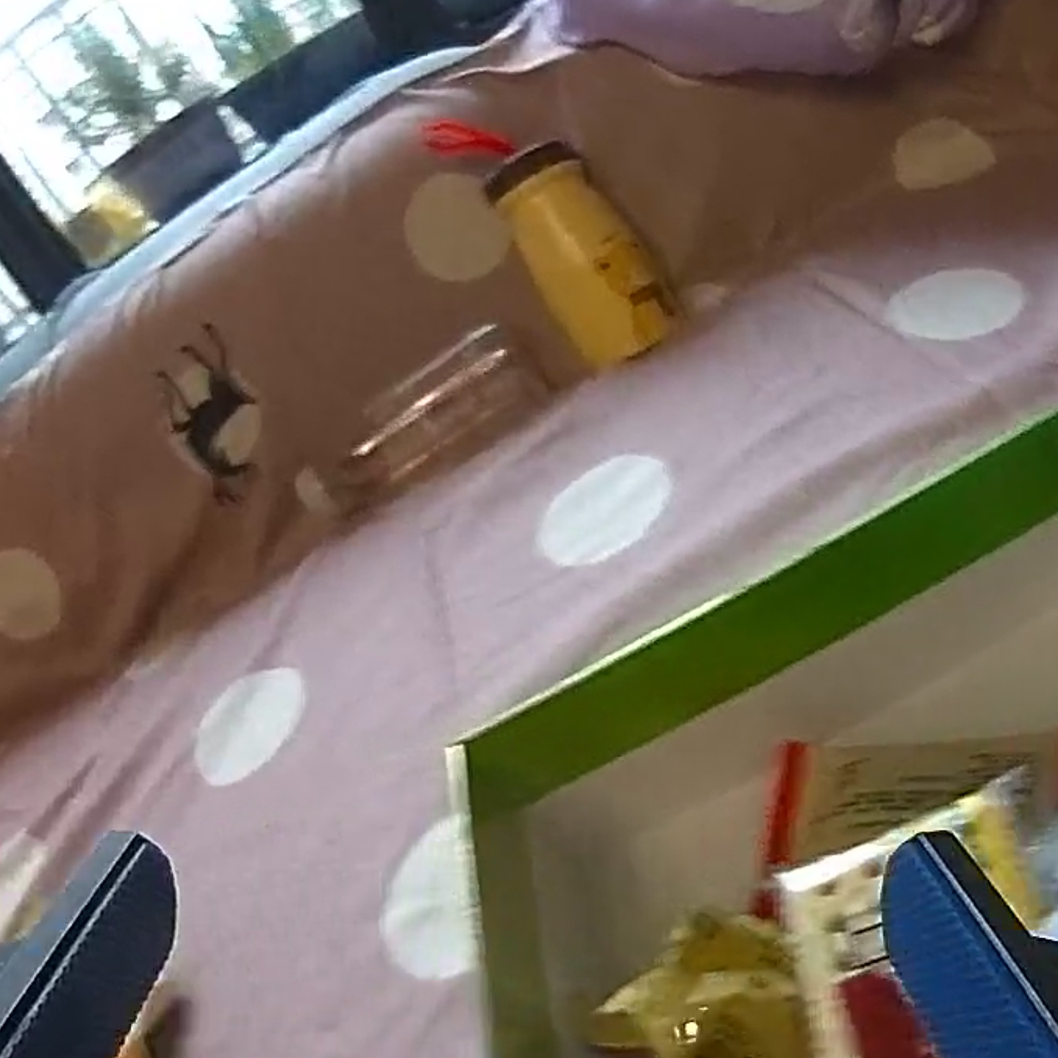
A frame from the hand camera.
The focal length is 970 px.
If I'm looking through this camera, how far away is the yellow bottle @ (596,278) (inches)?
Somewhere near 21 in.
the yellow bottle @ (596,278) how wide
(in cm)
Approximately 6 cm.
